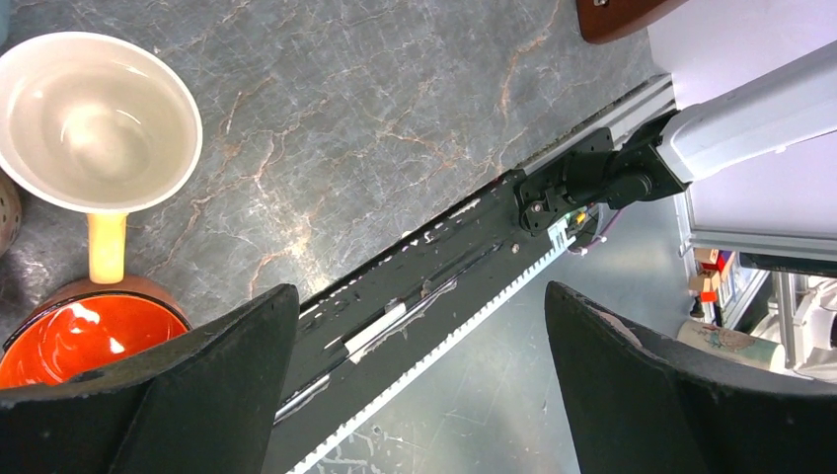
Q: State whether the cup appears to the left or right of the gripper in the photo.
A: Left.
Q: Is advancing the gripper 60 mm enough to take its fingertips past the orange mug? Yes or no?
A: Yes.
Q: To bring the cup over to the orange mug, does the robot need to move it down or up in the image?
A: Down.
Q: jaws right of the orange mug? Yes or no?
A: Yes.
